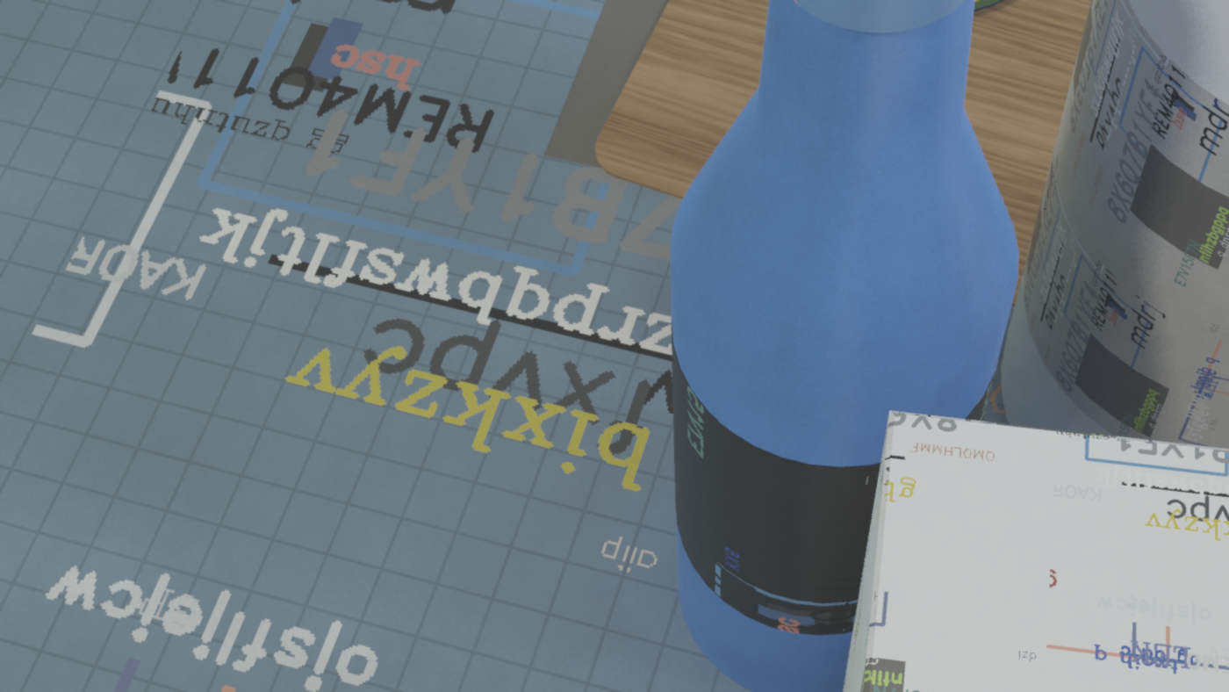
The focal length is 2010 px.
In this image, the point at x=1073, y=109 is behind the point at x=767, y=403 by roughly 0.055m.
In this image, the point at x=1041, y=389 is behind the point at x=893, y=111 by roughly 0.163m.
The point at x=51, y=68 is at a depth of 0.553m.
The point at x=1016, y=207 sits 0.516m from the camera.
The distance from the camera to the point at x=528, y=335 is 0.503m.
